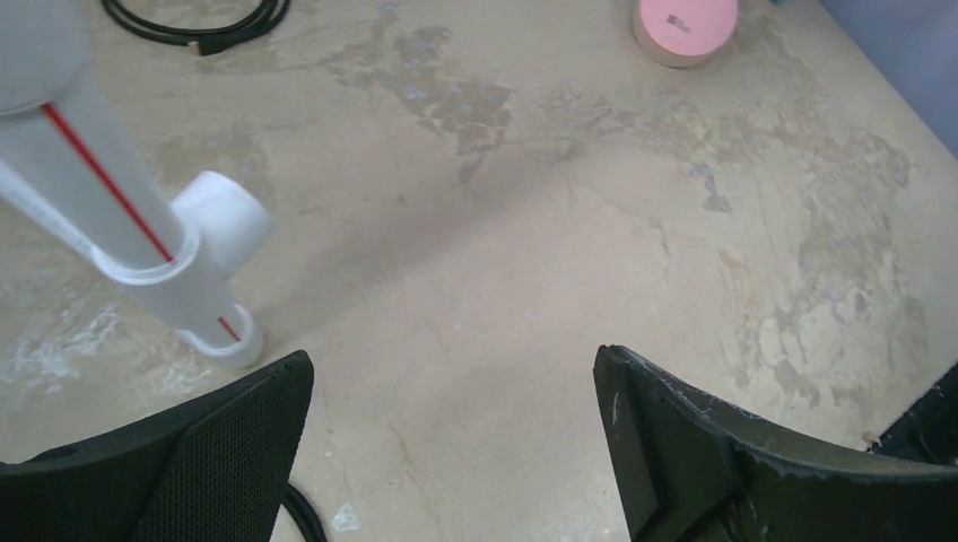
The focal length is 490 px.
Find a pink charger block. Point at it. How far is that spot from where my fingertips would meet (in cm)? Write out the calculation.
Where the fingertips would meet: pixel (460, 355), depth ≈ 14.8 cm
Pink charger block: pixel (684, 28), depth ≈ 49.0 cm
Ahead = object depth - fingertip depth = 49.0 - 14.8 = 34.2 cm
Right of the fingertips ≈ 20.9 cm
Down from the fingertips ≈ -27.5 cm
Distance = √(ahead² + right² + down²) = √(34.2² + 20.9² + (-27.5)²) = 48.6 cm
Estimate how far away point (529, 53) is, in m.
0.48
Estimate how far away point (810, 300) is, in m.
0.45
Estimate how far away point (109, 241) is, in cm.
14.6
